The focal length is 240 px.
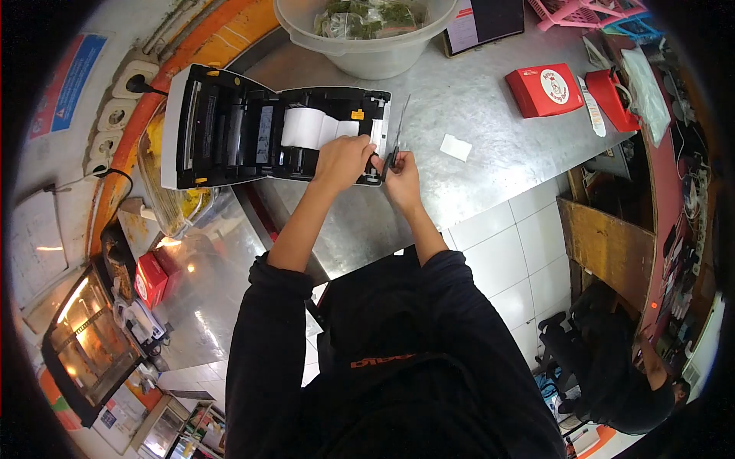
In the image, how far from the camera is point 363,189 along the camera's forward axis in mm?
475

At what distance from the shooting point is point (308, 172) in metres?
0.366

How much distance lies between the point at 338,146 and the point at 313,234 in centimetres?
13.2

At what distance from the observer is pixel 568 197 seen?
3.210ft

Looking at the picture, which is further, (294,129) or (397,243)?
(397,243)

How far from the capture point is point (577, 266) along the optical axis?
3.614 feet

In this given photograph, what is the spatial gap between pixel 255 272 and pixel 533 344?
208.5cm

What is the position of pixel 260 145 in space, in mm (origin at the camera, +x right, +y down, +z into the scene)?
(-212, -182, 384)

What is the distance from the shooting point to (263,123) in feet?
1.219

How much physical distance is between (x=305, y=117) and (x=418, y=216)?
0.240m

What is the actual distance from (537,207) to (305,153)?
4.389 feet

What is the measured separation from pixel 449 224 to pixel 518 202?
947 millimetres

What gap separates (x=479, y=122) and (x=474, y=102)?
0.046m

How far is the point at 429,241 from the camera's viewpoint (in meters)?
0.359

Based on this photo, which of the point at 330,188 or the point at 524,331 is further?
the point at 524,331

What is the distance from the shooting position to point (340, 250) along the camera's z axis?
1.681ft

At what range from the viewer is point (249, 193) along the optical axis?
0.481m

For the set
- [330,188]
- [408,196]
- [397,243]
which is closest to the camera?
[330,188]

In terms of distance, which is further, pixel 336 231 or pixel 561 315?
pixel 561 315

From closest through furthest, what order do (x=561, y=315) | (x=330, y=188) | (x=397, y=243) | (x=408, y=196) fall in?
1. (x=330, y=188)
2. (x=408, y=196)
3. (x=397, y=243)
4. (x=561, y=315)

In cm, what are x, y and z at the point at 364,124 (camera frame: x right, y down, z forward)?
(-1.4, -19.7, 36.2)

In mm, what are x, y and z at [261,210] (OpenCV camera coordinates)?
(-253, -71, 493)

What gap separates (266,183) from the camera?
1.572ft
